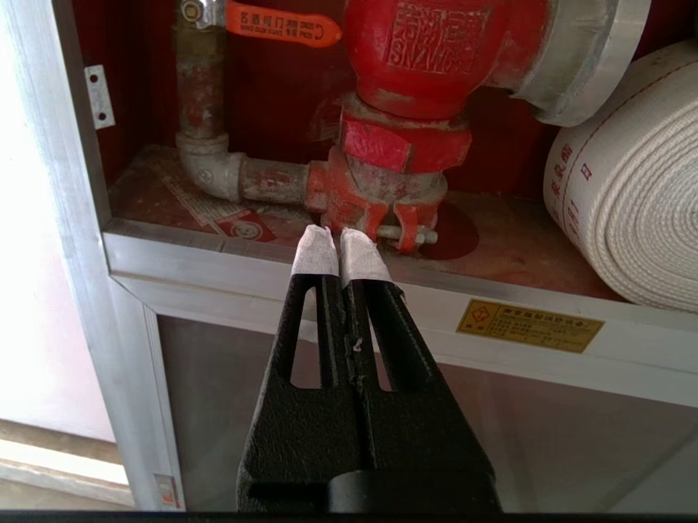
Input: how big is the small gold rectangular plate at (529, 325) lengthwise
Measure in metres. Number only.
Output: 0.093
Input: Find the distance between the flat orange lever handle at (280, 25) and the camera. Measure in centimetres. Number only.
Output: 28.1
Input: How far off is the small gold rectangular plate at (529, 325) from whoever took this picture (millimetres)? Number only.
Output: 334
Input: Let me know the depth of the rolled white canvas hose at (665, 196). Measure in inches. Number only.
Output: 11.8
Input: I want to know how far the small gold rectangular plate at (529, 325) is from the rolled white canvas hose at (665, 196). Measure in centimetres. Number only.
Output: 11.8
